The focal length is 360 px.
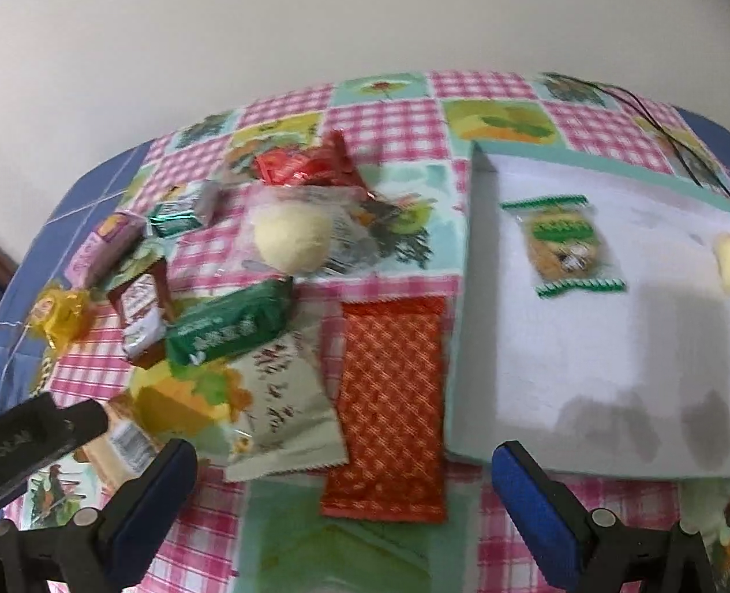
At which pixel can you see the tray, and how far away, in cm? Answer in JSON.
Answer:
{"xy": [595, 393], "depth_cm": 15.9}

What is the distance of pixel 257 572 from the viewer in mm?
133

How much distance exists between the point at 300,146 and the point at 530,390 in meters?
0.305

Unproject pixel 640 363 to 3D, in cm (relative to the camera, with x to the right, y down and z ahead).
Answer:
(16.4, 3.3, 16.1)

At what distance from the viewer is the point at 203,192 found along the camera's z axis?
0.294 meters

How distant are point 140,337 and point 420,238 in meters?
0.207

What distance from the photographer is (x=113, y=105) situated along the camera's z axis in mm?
444

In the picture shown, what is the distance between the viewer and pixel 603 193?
23.8cm

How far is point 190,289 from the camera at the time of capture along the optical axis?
10.17 inches

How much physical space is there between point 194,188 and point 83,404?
23.5 cm

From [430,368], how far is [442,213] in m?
0.127

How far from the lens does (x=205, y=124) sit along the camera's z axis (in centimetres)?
43.6

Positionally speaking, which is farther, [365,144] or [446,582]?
[365,144]

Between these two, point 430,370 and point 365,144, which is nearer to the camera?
point 430,370

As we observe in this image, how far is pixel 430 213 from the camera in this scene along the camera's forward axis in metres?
0.257

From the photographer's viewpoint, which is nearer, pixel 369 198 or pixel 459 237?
pixel 459 237

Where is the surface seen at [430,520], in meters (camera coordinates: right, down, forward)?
(0.032, 0.102, 0.138)

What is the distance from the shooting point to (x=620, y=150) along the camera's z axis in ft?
0.877
